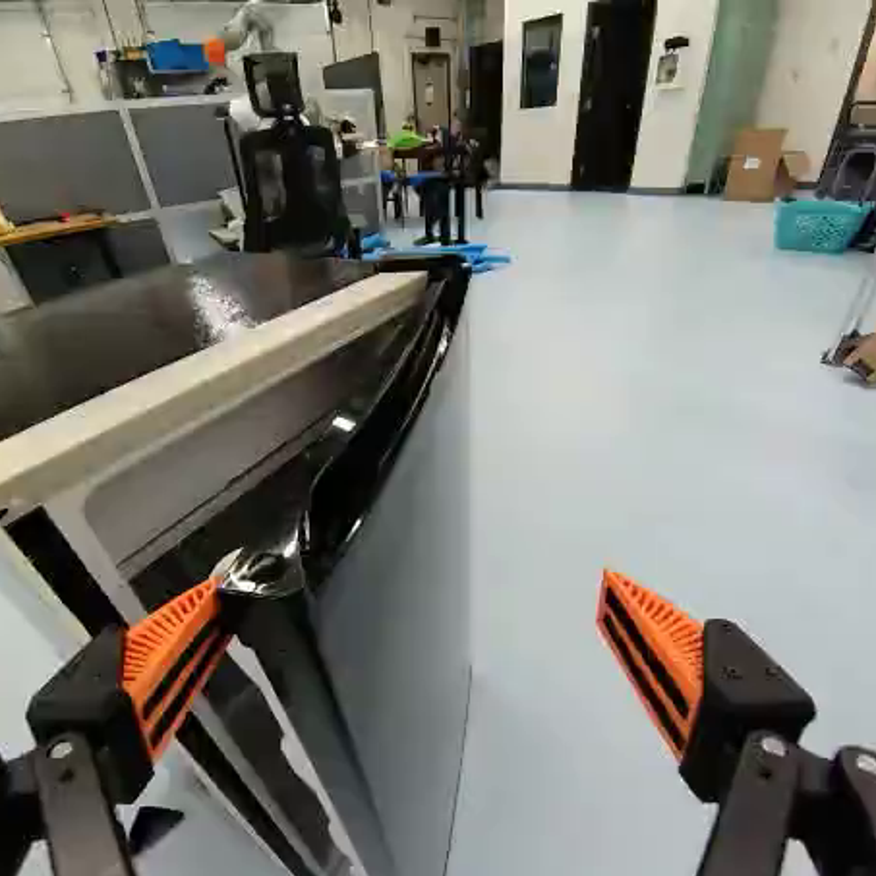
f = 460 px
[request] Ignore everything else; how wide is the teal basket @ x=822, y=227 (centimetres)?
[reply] About 34 cm, judging by the image.
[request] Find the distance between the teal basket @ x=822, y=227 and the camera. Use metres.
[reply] About 3.13 m from the camera.
